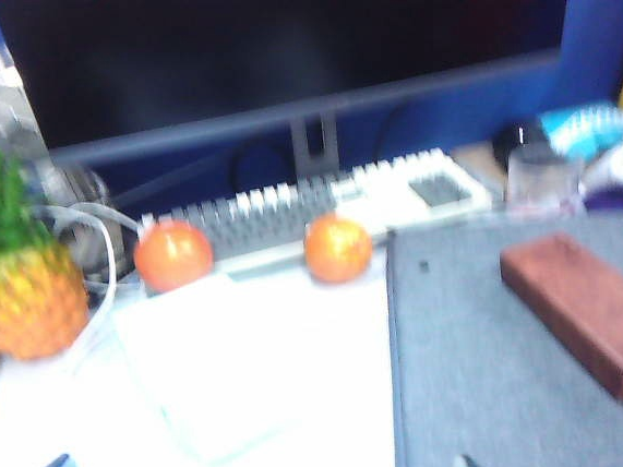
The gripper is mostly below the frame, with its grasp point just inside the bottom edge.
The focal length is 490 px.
For the fingers to line up with the case at (579, 310), the hand should shift 20.7cm right.
Only counting the approach direction, the case at (579, 310) is forward of the fingertip plane by 24.5cm.
